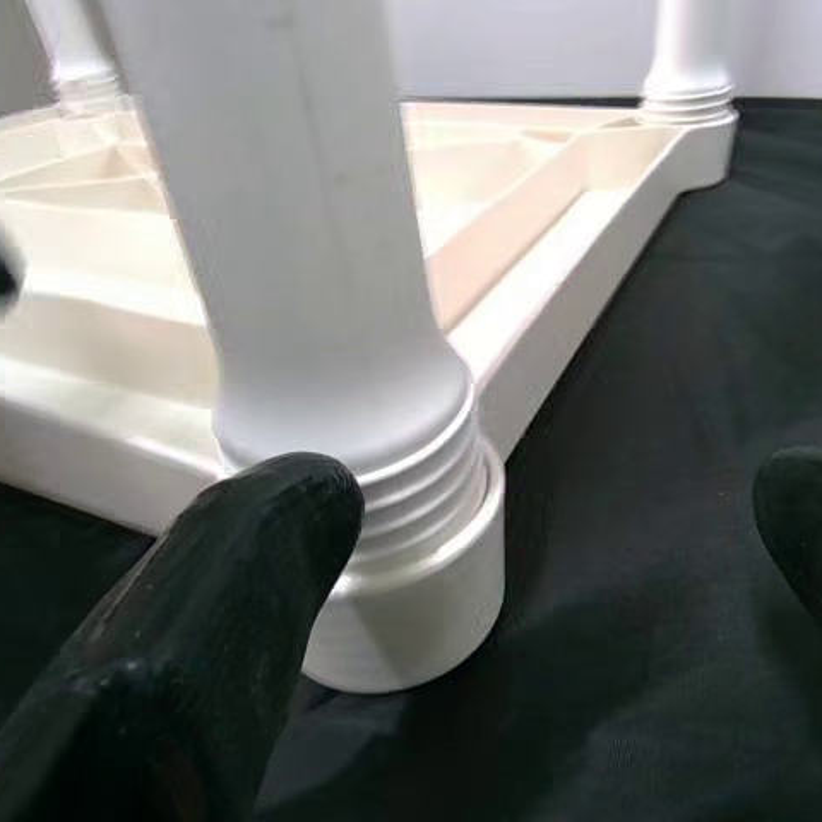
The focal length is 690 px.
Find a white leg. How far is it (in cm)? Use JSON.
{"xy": [271, 110], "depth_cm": 8.2}
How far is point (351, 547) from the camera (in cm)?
9.4
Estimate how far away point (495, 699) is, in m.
0.132
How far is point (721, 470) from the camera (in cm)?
18.2
